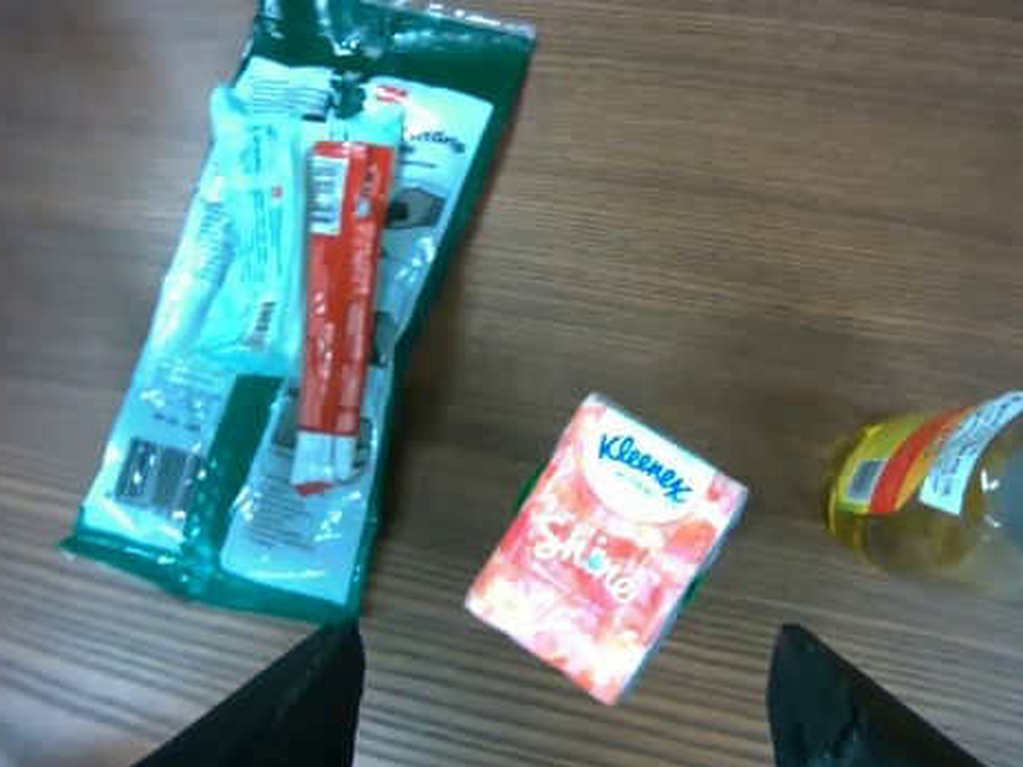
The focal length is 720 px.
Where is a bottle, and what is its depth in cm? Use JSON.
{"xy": [991, 494], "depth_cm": 16.5}
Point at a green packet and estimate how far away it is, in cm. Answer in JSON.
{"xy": [197, 519], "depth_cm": 32.2}
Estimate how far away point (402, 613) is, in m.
0.322
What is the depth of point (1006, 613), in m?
0.290
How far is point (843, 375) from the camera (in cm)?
30.8
